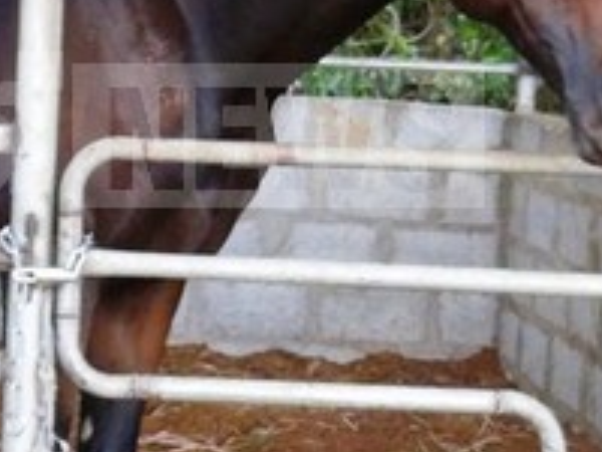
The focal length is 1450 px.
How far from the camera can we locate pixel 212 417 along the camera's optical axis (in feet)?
15.1

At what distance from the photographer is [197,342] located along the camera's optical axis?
523cm

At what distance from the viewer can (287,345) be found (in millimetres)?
5256

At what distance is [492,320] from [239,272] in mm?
3399

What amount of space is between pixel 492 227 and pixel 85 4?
2.74 meters

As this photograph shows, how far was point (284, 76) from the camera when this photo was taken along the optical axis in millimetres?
2903

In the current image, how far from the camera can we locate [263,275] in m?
2.02

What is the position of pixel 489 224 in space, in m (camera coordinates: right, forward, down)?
(0.66, 5.24, -0.01)

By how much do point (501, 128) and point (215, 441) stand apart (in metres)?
1.58

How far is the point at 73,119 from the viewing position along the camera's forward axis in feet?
8.79

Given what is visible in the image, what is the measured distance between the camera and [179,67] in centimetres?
277

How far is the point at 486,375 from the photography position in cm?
514

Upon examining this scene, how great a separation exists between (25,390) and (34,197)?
0.26 meters

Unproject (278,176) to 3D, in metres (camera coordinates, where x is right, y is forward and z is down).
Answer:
(-0.08, 5.10, -0.18)

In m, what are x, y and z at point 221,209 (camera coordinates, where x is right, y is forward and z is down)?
(-0.16, 2.85, -0.03)

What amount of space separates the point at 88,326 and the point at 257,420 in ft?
5.79

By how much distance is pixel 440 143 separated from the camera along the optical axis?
526 cm
